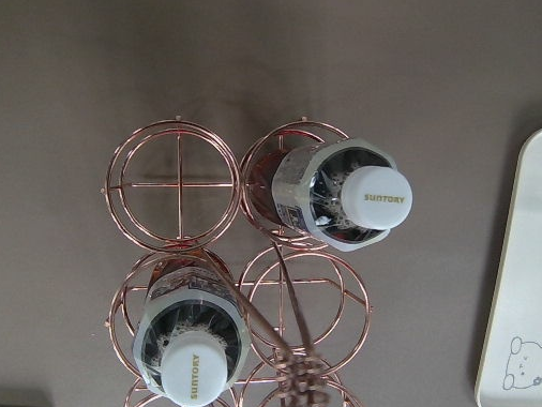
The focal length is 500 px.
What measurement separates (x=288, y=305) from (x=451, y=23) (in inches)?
11.85

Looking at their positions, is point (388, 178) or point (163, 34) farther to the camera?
point (163, 34)

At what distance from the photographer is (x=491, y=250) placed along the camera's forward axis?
1.633 feet

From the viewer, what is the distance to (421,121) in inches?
18.21

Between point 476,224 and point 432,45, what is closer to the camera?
point 432,45

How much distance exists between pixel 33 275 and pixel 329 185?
11.91 inches

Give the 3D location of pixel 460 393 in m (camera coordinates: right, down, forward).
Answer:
(0.198, 0.199, 0.524)

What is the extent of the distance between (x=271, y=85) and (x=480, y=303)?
304 millimetres

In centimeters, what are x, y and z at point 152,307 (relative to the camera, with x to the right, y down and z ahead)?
(-6.8, 6.0, 28.8)

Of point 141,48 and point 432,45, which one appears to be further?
point 432,45

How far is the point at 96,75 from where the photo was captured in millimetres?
415

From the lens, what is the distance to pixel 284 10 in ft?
1.401

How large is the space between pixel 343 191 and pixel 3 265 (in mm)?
328

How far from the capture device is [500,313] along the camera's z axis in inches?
20.16

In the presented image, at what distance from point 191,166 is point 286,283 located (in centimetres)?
14.1

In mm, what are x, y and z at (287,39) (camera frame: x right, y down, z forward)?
(14, -143, 432)

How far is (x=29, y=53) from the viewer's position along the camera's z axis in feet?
1.328

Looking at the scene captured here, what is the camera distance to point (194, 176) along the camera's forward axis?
1.453 feet

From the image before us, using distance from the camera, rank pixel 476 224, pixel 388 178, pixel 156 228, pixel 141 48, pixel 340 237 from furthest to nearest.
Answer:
pixel 476 224 > pixel 156 228 > pixel 141 48 > pixel 340 237 > pixel 388 178

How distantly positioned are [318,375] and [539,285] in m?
0.329

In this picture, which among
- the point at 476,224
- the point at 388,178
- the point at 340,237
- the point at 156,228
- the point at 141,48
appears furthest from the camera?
the point at 476,224

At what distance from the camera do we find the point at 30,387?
1.499 ft

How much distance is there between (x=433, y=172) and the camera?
474 millimetres
